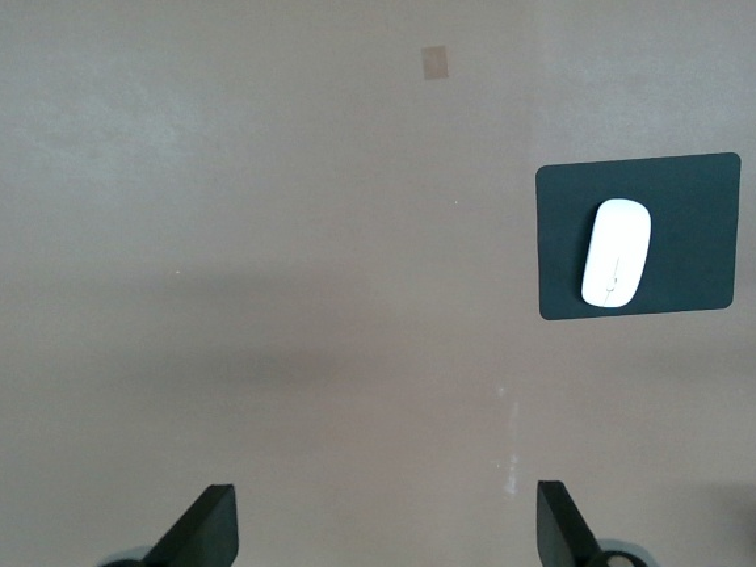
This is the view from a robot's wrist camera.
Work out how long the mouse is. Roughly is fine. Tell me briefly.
The true length of the mouse, not its pixel size, is 113 mm.
